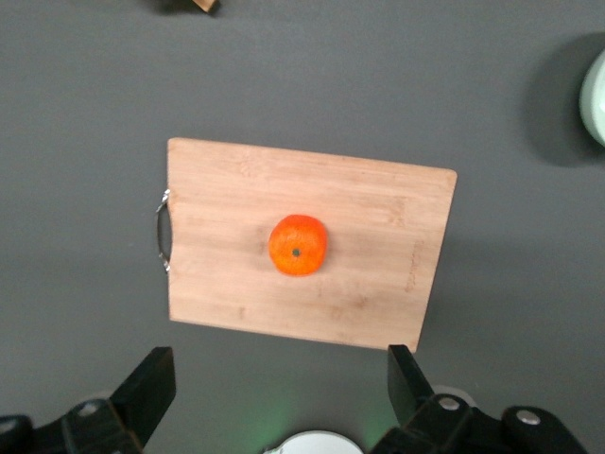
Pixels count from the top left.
Q: So is the wooden cutting board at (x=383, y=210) left of the fingers, or right of them?
A. right
B. left
A: A
